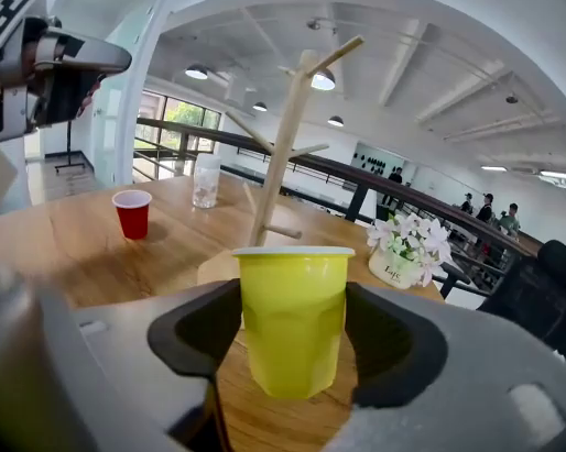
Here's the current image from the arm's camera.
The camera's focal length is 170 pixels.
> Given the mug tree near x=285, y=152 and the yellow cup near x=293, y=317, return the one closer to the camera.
yellow cup
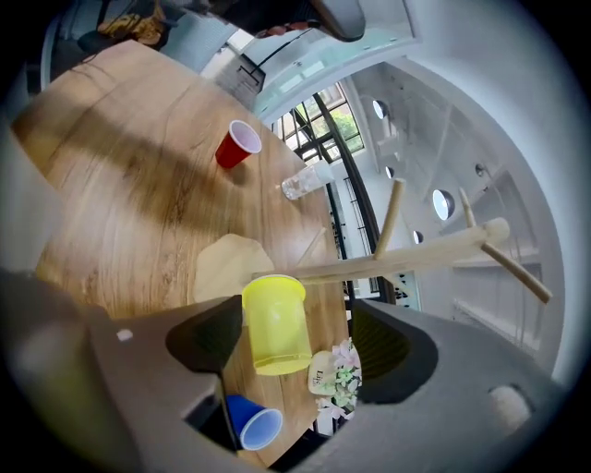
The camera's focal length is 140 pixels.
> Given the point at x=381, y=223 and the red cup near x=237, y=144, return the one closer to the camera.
red cup near x=237, y=144
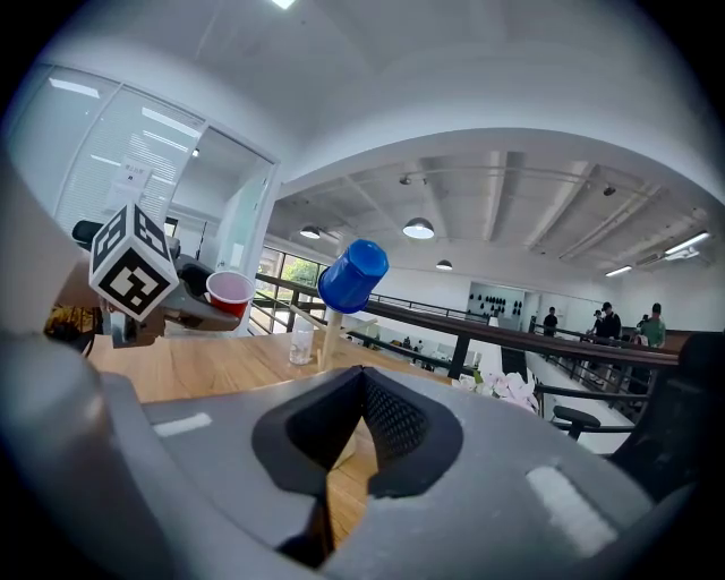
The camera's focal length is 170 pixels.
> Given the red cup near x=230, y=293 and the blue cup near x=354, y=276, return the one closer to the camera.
blue cup
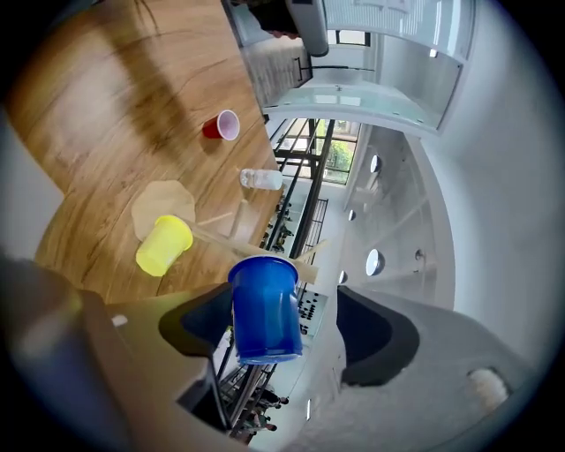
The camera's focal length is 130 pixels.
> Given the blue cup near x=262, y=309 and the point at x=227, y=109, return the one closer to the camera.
blue cup near x=262, y=309
